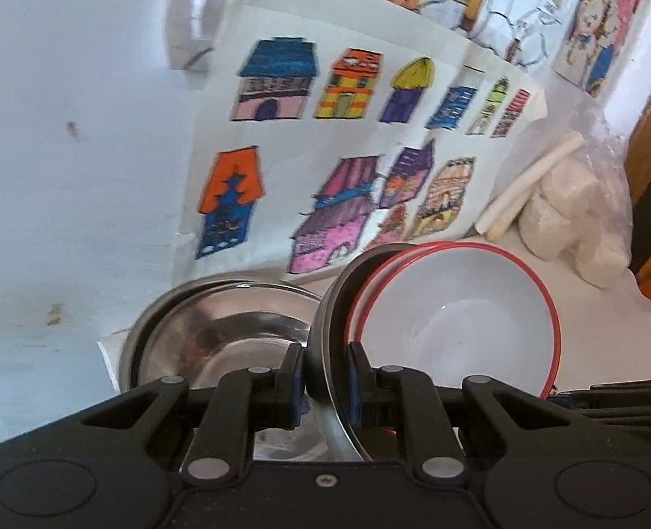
Prompt: Say whether the steel bowl seen at (330, 316) is located less than 3.2 inches from the camera that shot this. (Y/N)
Response: N.

Prompt: Where along the depth axis is the white bowl seen at (456, 310), counting from the camera in inches?
Response: 6.5

Prompt: Compared to the point at (344, 394), how much farther from the lens is the point at (201, 306) in inches?
Response: 5.0

Prompt: Tell me whether the point at (46, 284) is closer to the camera than the steel plate seen at (220, 322). (Y/N)
Response: Y.

Prompt: At what distance from the camera does the point at (628, 98) appear in inches?
Response: 20.6

Prompt: Okay, how far behind the point at (455, 270) does the point at (79, 335) sit in inches?
Response: 2.8

Prompt: Tell me the distance between the camera and the point at (86, 292). (Unit: inches)
Response: 8.5

